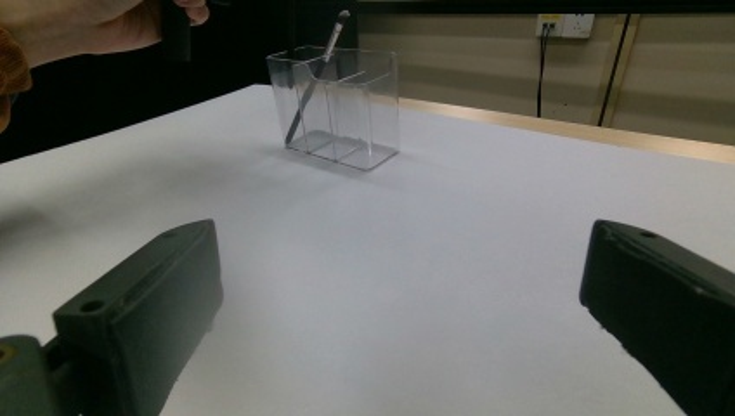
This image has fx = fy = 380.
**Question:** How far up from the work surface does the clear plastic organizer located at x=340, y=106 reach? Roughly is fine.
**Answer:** 97mm

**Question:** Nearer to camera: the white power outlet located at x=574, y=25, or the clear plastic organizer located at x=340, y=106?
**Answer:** the clear plastic organizer

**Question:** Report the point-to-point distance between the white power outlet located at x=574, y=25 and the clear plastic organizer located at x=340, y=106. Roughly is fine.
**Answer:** 1238mm

